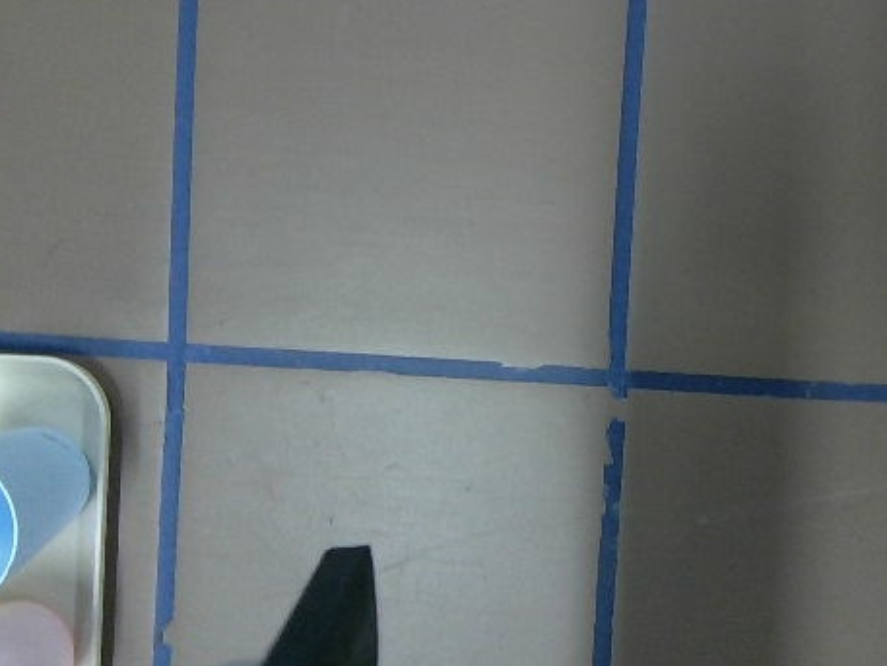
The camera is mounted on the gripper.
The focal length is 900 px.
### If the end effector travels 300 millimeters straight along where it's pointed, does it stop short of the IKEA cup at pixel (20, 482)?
no

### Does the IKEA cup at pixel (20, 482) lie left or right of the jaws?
Left, that's it.

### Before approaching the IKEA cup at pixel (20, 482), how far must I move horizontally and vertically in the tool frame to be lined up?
Move the gripper 271 millimeters to the left and 84 millimeters down.

